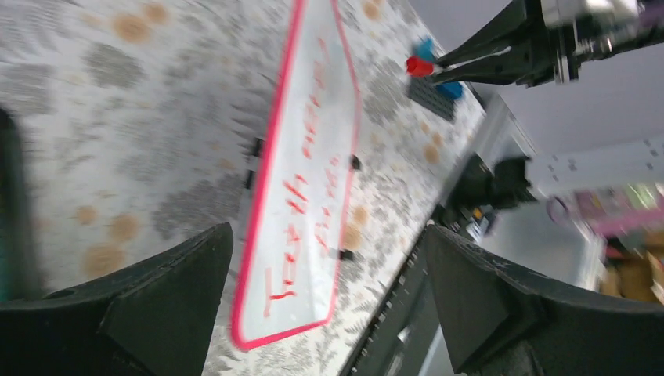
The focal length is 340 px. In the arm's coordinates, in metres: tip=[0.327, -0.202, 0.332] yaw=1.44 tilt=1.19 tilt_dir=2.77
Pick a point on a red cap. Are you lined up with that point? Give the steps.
Red cap: pixel (418, 66)
Going straight down, the gripper lands at: (256, 249)
Error right in the image ≈ 0.127 m
Error up in the image ≈ 0.167 m
Image right, in the arm's axes = (cos(yaw), sin(yaw)) = (cos(1.44), sin(1.44)) = (0.130, 0.991)
Image up, in the arm's axes = (-sin(yaw), cos(yaw)) = (-0.991, 0.130)
Move = error right · image right + error up · image up = 0.127 · (0.130, 0.991) + 0.167 · (-0.991, 0.130) = (-0.149, 0.148) m
Target = tip + move = (0.327, -0.202) + (-0.149, 0.148) = (0.178, -0.054) m
Length of the move = √((-0.149)² + 0.148²) = 0.210 m
Lined up (within 0.02 m)? 0.210 ≥ 0.02, so no
